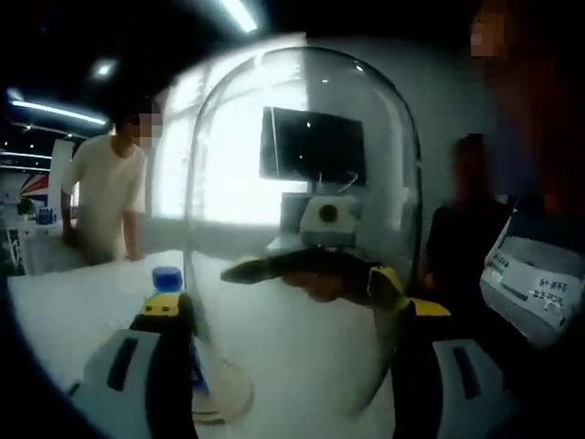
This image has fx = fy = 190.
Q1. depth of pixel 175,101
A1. Roughly 180.2 cm

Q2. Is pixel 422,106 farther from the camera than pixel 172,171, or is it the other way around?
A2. Pixel 172,171

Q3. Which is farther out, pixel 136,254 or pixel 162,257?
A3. Pixel 162,257

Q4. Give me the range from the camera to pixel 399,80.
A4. Roughly 104.8 cm

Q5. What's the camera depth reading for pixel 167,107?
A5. Roughly 184.2 cm

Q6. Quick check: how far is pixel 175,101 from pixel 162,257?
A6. Roughly 203.3 cm

